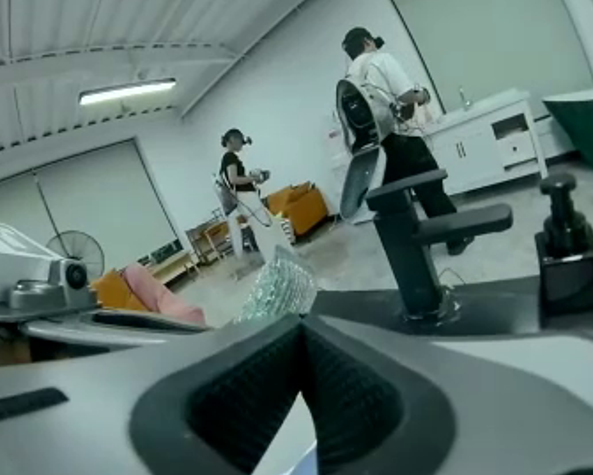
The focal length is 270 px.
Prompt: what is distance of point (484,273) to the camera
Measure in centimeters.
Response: 132.8 centimeters

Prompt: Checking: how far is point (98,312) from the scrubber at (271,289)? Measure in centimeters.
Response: 12.7 centimeters

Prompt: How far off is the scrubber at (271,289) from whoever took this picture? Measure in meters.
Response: 0.130 meters

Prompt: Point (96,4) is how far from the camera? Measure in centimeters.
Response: 132.8 centimeters

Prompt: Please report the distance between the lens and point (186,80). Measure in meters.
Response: 3.444 meters

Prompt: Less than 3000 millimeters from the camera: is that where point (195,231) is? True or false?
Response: false

